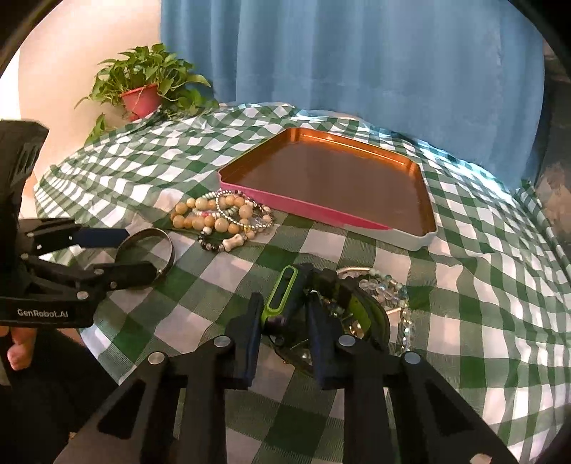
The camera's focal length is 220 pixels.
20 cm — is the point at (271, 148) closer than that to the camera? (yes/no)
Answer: no
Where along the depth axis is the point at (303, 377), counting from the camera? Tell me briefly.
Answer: Estimated at 10.9 cm.
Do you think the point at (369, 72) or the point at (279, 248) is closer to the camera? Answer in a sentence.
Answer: It looks like the point at (279, 248) is nearer.
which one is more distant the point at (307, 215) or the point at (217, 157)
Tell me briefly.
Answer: the point at (217, 157)
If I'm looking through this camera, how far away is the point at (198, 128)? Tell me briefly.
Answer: 42.7 cm, roughly.
